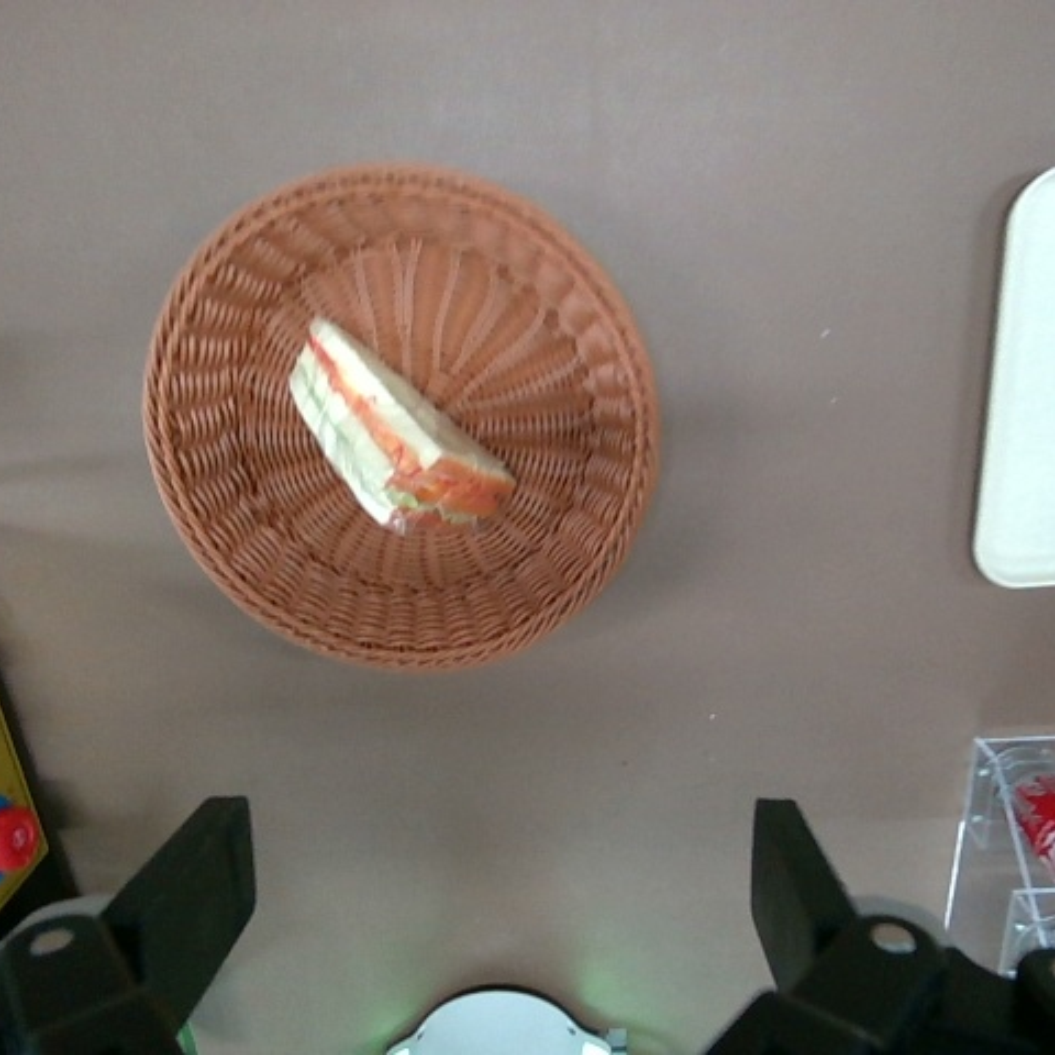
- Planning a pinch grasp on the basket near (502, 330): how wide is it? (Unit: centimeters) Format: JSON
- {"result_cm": 29.0}
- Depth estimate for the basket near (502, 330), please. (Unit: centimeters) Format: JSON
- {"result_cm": 51.0}
